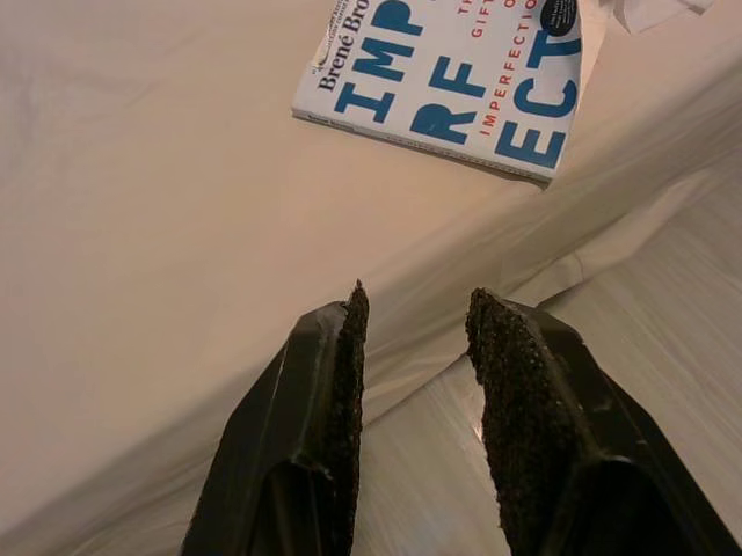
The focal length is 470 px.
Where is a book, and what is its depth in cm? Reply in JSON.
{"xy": [467, 80], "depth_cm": 33.7}
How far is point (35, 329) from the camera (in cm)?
33.8
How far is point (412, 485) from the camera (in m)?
0.671
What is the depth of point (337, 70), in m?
0.364
